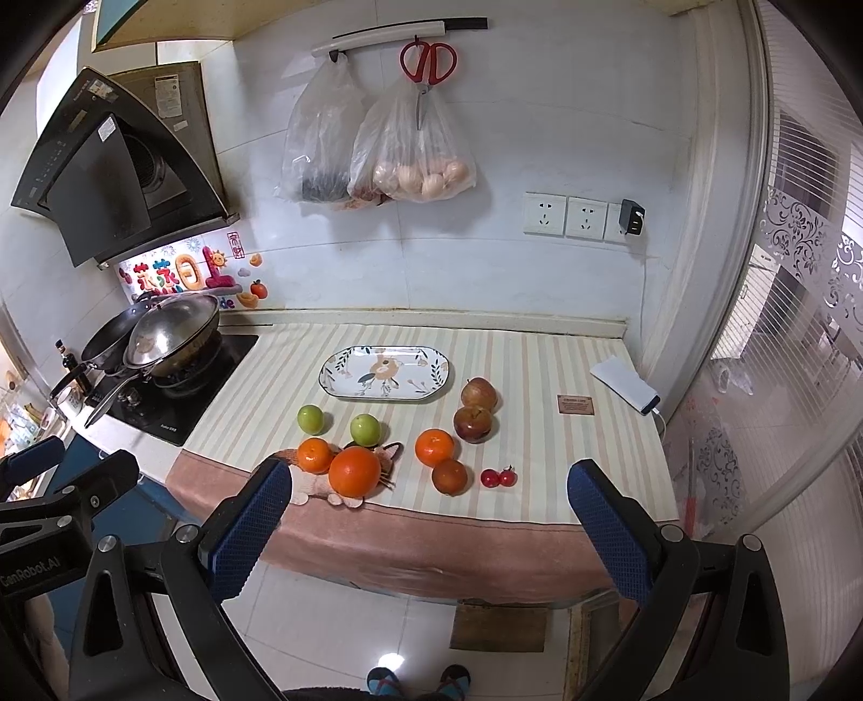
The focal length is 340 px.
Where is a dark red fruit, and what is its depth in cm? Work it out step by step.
Pixel: (449, 476)
Endpoints: (443, 460), (456, 495)
Size in the image = √((456 − 443)² + (495 − 460)²) = 37 px
True size ≈ 5.7 cm
Distance = focal length × true size / size in the image = 340 × 5.7 / 37 = 52.4 cm
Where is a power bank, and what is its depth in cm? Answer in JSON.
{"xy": [625, 384], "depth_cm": 62.2}
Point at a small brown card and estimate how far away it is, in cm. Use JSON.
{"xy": [576, 405], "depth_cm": 61.0}
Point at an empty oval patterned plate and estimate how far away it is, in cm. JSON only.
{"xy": [384, 371], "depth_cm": 71.2}
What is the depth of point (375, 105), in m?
0.450
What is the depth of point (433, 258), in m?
0.718
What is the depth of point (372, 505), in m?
0.489
